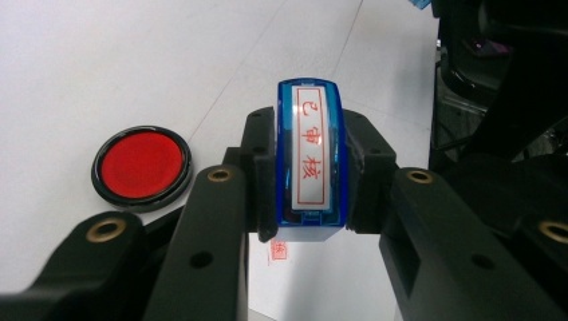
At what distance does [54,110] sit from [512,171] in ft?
1.365

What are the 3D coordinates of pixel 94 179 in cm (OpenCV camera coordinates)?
(-13.1, 1.3, 20.0)

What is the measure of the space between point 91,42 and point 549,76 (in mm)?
451

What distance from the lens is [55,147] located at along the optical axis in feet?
0.734

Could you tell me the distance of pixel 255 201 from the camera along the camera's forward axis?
0.297 ft

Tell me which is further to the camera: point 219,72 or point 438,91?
point 438,91

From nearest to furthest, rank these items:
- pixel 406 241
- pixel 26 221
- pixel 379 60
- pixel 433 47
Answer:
pixel 406 241, pixel 26 221, pixel 379 60, pixel 433 47

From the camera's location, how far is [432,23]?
38.4 cm

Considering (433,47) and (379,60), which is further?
(433,47)

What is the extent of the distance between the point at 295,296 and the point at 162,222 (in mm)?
137

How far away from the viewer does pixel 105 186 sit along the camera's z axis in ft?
0.651

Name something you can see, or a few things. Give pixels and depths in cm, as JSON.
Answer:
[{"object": "blue stamp", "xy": [310, 161], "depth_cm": 9.5}]

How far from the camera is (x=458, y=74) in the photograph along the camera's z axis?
2.302 ft

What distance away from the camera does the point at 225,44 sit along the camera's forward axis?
312 mm

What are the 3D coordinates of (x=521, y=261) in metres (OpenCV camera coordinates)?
(0.052, 0.022, 0.063)

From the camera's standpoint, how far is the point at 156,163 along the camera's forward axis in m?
0.213

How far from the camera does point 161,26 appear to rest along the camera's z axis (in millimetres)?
316

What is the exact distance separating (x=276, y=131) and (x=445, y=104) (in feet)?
4.219
